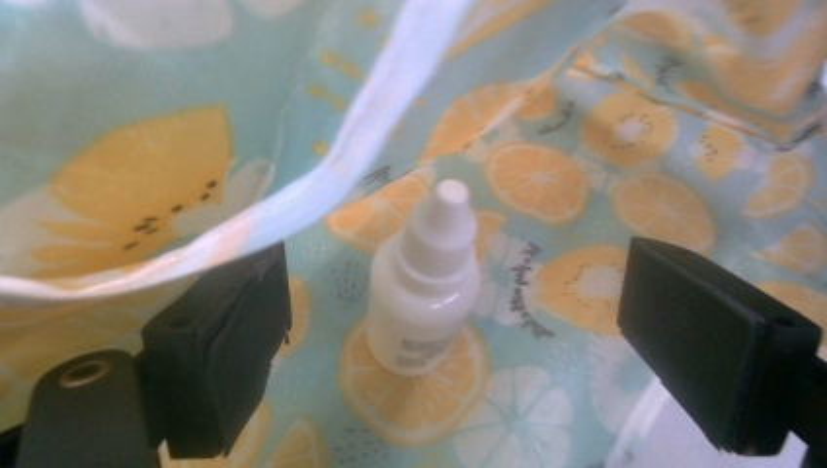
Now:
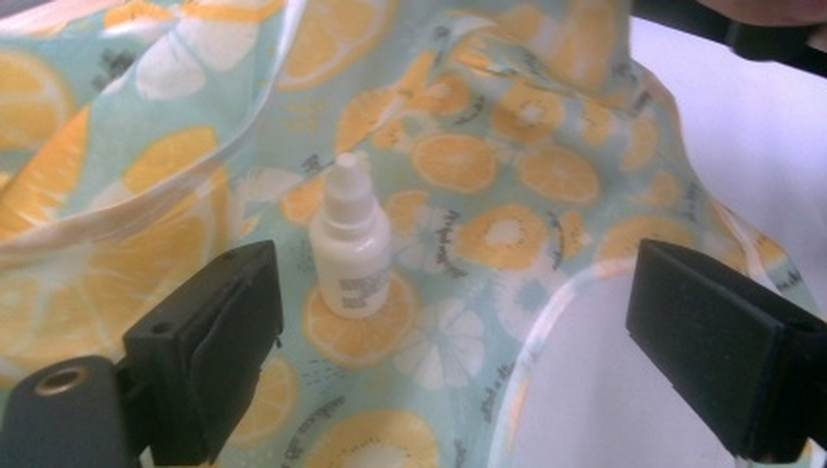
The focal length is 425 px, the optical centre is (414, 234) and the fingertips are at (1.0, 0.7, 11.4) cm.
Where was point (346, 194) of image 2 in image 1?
[439, 240]
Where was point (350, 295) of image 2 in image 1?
[409, 355]
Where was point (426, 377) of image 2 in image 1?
out of view
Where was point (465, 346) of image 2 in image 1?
[548, 438]
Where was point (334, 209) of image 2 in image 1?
[416, 254]
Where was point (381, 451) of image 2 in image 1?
out of view
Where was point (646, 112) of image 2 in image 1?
[802, 147]
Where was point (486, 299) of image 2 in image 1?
[578, 374]
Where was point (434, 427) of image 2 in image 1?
out of view
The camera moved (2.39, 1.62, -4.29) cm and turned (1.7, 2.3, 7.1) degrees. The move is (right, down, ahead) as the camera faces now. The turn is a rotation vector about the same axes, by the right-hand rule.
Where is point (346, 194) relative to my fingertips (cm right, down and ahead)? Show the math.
In image 1: (439, 240)
Lens distortion: small
Corrected for the turn = (439, 240) rotated by (-1.7, -2.3, -7.1) degrees = (423, 250)
Parallax in x = 423 - 346 = 77 px
Pixels from centre = 423 - 414 = 9 px
Depth = (focal length * move right - pixels from centre * move ahead) / parallax = (425 * 2.39 - 9 * (-4.29)) / 77 = (1015.75 - (-38.61)) / 77 = 1054.36 / 77 = 13.7 cm
Right of the camera = (x - centre x) * depth / focal length = (346 - 414) * 13.7 / 425 = -2.2 cm
Down from the camera = (y - centre y) * depth / focal length = (194 - 234) * 13.7 / 425 = -1.3 cm
From the fingertips = (right, down, depth) - fingertips = (-2.2, -1.3, 13.7) - (1.0, 0.7, 11.4) = (-3.2, -2.0, 2.3) cm
Between the fingers? no
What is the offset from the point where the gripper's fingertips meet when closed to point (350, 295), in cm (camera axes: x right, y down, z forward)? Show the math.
In image 1: (409, 355)
Lens distortion: small
Corrected for the turn = (409, 355) rotated by (-1.7, -2.3, -7.1) degrees = (408, 370)
Parallax in y = 370 - 295 = 75 px
Pixels from centre = 370 - 234 = 136 px
Depth = (focal length * move down - pixels from centre * move ahead) / parallax = (425 * 1.62 - 136 * (-4.29)) / 75 = (688.5 - (-583.44)) / 75 = 1271.94 / 75 = 17.0 cm
Right of the camera = (x - centre x) * depth / focal length = (350 - 414) * 17.0 / 425 = -2.6 cm
Down from the camera = (y - centre y) * depth / focal length = (295 - 234) * 17.0 / 425 = 2.4 cm
From the fingertips = (right, down, depth) - fingertips = (-2.6, 2.4, 17.0) - (1.0, 0.7, 11.4) = (-3.6, 1.7, 5.6) cm
Between the fingers? no
